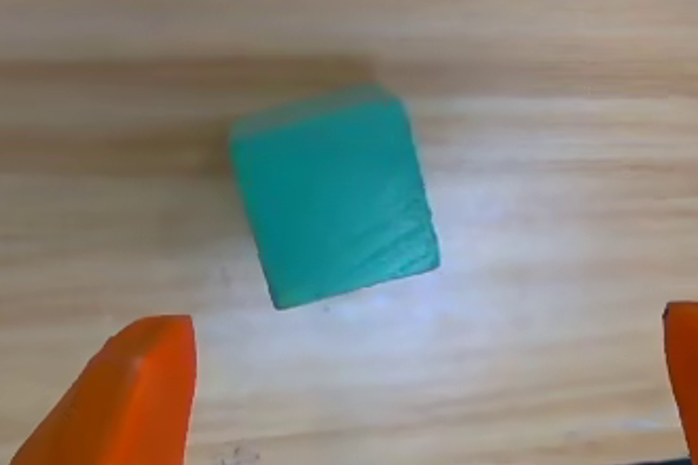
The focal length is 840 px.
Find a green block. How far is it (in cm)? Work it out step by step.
Location: (328, 170)
Opposite edges: (248, 217), (420, 171)
Size in the image = sqrt((420 - 248)^2 + (217 - 171)^2) = 178 px
True size: about 4.0 cm
Depth = focal length * true size / size in the image = 840 * 4.0 / 178 = 18.9 cm
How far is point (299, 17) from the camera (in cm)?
21.0
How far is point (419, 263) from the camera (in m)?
0.193
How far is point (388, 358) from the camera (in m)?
0.245
